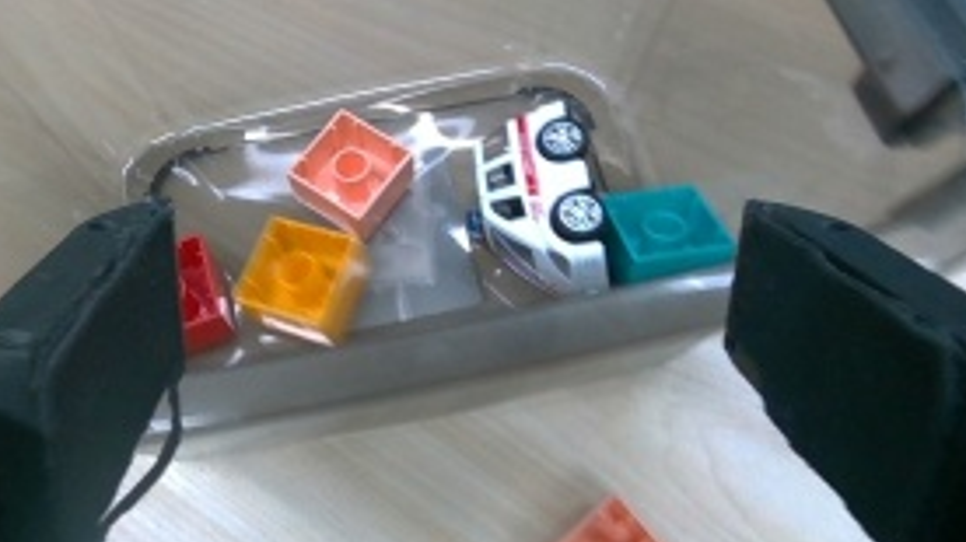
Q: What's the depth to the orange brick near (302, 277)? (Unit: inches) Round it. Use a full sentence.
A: The orange brick near (302, 277) has a depth from the camera of 10 inches.
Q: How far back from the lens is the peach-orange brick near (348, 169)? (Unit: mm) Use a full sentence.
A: The peach-orange brick near (348, 169) sits 269 millimetres from the camera.
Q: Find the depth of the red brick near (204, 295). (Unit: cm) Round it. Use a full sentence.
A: The camera sees the red brick near (204, 295) at a depth of 25 centimetres.
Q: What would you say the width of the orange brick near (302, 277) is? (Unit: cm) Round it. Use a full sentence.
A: To grasp the orange brick near (302, 277), the gripper must open about 4 centimetres.
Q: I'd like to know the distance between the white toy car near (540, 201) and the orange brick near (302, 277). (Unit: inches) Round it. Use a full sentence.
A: The vector from the white toy car near (540, 201) to the orange brick near (302, 277) has a length of 3 inches.
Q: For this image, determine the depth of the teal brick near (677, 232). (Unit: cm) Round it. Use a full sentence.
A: Relative to the camera, the teal brick near (677, 232) sits at a depth of 24 centimetres.
